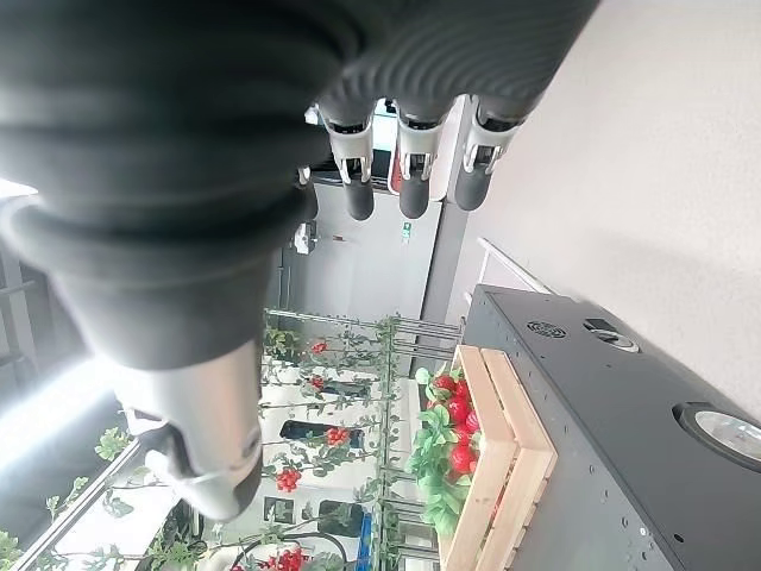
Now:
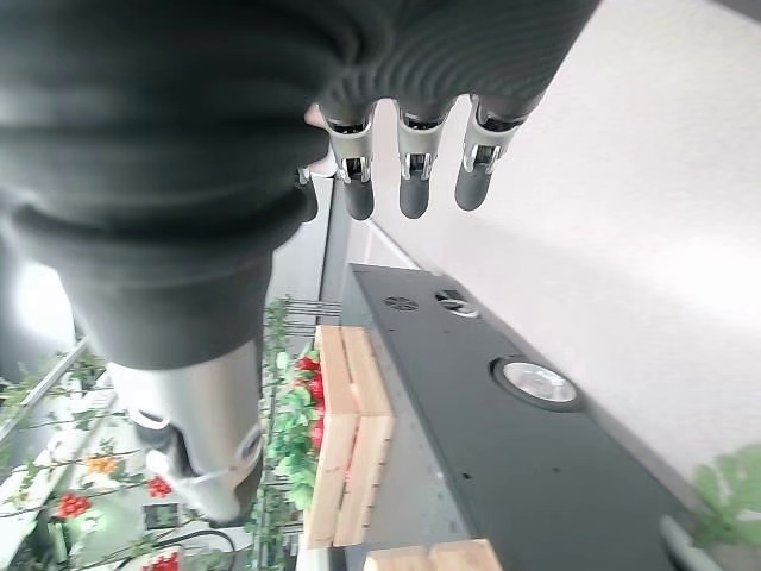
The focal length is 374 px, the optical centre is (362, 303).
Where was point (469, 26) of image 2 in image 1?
on the gripper
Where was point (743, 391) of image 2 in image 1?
out of view
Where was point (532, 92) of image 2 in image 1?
on the gripper
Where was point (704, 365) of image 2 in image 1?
out of view
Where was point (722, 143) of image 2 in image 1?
out of view
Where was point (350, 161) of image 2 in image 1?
on the gripper
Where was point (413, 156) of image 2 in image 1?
on the gripper
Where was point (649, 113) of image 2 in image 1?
out of view
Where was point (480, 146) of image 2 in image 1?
on the gripper
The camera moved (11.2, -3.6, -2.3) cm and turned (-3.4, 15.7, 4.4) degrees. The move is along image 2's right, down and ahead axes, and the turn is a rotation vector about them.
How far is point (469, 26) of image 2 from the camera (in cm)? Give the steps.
Same point in image 1: it moves with the camera, so can't triangulate
Depth ≈ 7.1 cm
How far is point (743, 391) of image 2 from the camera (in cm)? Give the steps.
Same point in image 1: out of view, so can't triangulate
Depth ≈ 51.5 cm
